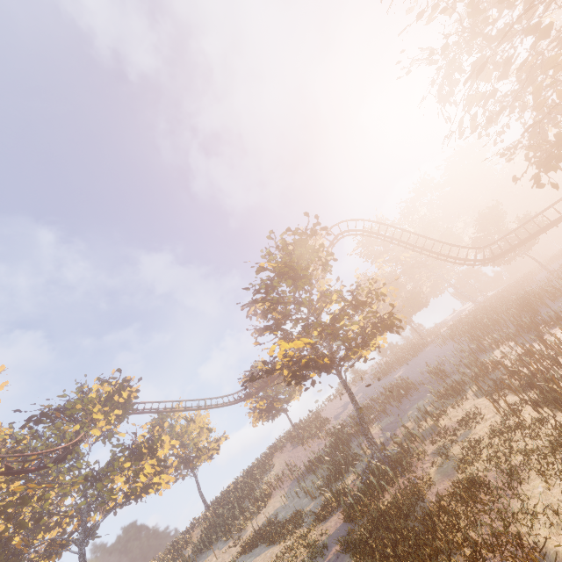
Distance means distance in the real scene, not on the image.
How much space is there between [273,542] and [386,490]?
9.04 m

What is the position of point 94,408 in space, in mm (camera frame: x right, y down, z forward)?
(-17504, 11985, 26359)

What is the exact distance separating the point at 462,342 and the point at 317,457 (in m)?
19.4

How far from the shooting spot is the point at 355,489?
16.7 metres

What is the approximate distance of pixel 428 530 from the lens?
9.20 m

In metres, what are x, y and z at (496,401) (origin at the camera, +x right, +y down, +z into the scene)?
(10.52, 5.89, 13.71)

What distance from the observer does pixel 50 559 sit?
24.6 m

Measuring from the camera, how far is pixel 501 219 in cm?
3959

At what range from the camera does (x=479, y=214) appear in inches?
1597

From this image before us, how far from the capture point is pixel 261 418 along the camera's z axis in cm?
3962

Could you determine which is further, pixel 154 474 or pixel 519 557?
pixel 154 474

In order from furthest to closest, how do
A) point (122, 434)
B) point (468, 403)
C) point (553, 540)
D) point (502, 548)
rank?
point (122, 434) > point (468, 403) > point (502, 548) > point (553, 540)

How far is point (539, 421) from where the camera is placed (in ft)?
33.8

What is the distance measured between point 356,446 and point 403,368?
19.3 meters

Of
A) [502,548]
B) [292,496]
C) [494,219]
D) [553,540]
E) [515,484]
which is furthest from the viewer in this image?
[494,219]

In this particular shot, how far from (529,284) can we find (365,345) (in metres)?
36.6

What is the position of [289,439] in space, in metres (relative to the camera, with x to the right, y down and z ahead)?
(1.27, 24.06, 42.66)

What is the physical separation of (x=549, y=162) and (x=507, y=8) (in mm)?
6730

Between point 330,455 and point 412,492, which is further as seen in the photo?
point 330,455

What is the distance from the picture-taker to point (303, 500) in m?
21.0

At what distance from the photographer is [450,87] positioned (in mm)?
15320

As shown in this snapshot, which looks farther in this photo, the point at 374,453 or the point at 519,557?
the point at 374,453

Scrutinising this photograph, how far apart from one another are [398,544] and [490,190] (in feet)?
242
